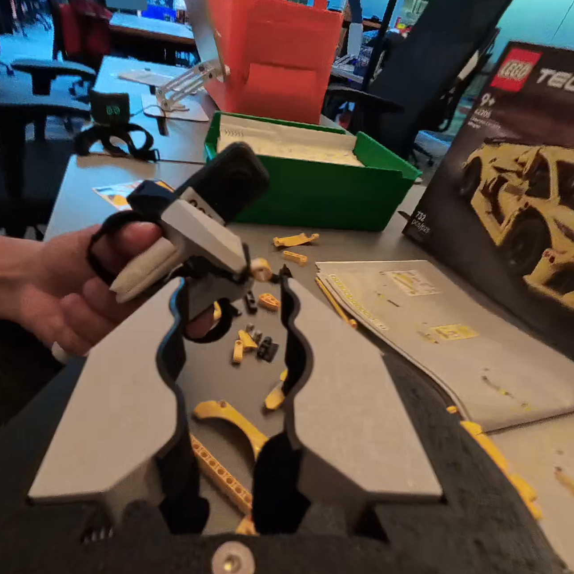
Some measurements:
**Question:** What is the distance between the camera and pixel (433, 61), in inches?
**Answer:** 50.6 in

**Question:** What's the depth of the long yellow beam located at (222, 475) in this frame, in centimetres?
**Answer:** 21.8 cm

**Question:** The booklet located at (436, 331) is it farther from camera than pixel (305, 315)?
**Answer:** yes

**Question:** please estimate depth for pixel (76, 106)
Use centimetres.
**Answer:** 74.7 cm

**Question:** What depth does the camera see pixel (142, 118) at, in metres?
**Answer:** 0.873 m

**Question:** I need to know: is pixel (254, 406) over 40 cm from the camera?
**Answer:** no

